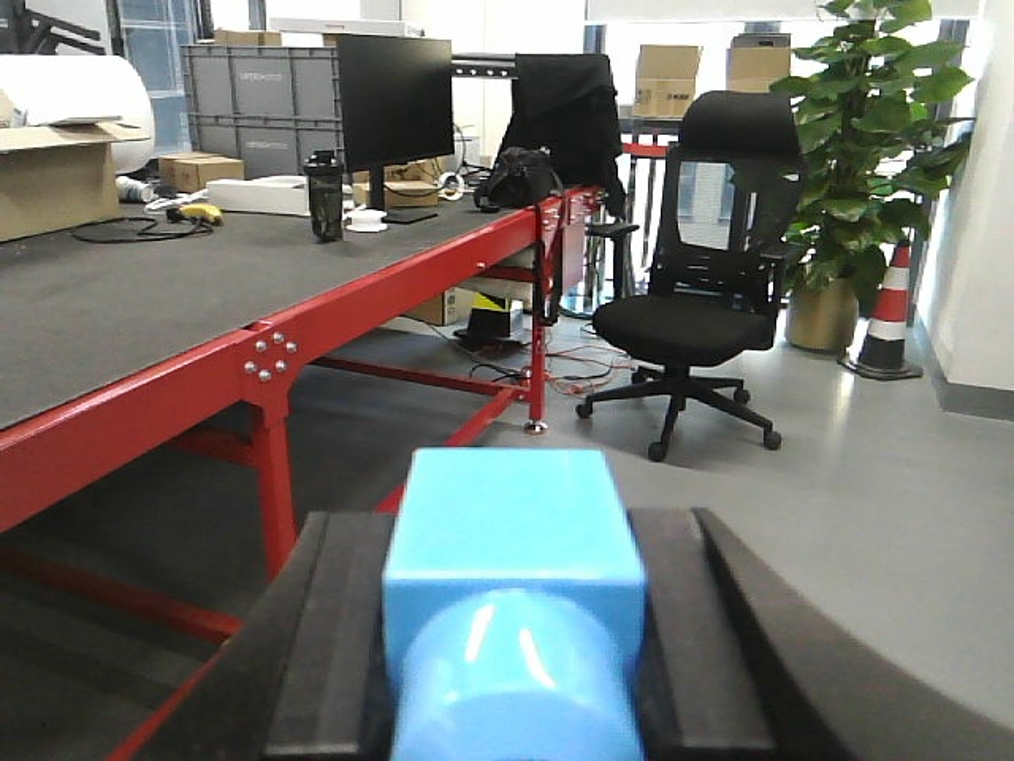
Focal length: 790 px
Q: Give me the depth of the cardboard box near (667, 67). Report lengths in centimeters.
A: 313 centimeters
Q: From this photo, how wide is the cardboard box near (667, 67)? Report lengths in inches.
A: 9 inches
